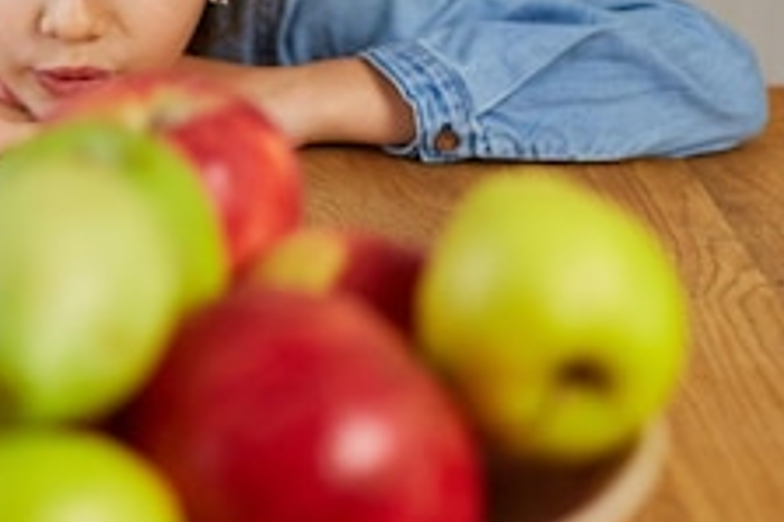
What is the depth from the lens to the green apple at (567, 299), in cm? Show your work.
Edge pixels: (551, 173), (551, 463)
Physical size across the view ≈ 8.6 cm
Apparent size = 463 − 173 = 290 px
Focal length ≈ 2910 px
Distance from the camera = focal length × physical size ÷ apparent size = 2910 × 8.6 ÷ 290 = 86.3 cm
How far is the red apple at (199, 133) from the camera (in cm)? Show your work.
Edge pixels: (98, 84), (286, 237)
Physical size across the view ≈ 7.9 cm
Apparent size = √((286 − 98)² + (237 − 84)²) = 242 px
Distance from the camera = focal length × physical size ÷ apparent size = 2910 × 7.9 ÷ 242 = 95.0 cm
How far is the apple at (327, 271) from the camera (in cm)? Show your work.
Edge pixels: (256, 263), (413, 318)
Physical size across the view ≈ 5.3 cm
Apparent size = √((413 − 256)² + (318 − 263)²) = 166 px
Distance from the camera = focal length × physical size ÷ apparent size = 2910 × 5.3 ÷ 166 = 92.9 cm
